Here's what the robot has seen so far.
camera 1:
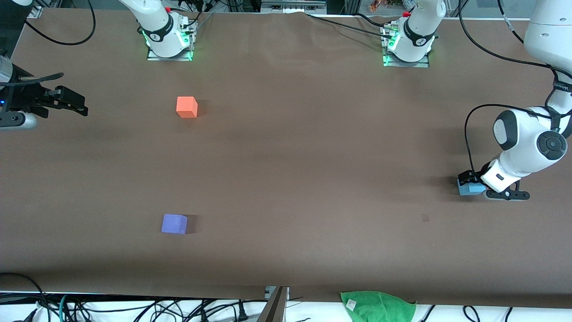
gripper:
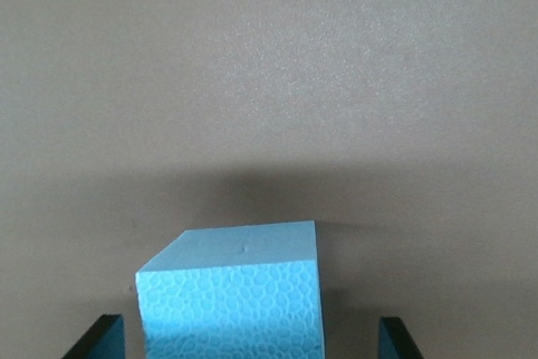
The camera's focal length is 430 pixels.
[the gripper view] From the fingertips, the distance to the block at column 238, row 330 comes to 35 mm.
